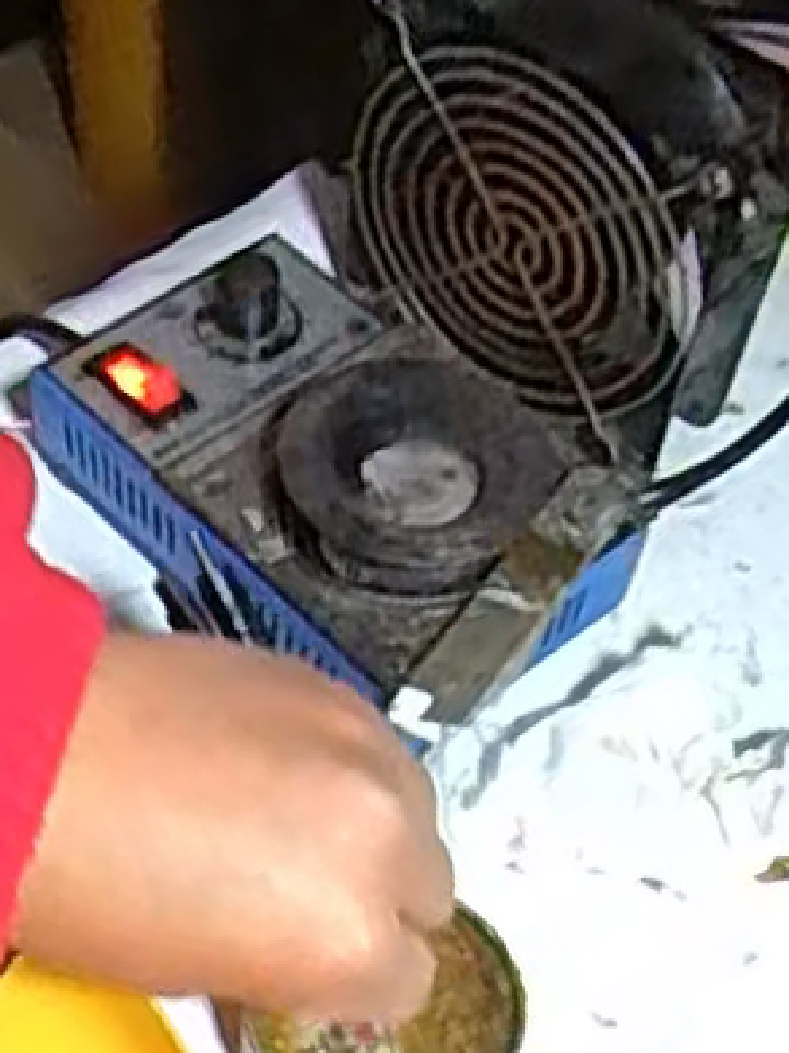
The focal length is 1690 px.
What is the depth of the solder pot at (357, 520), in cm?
46.2
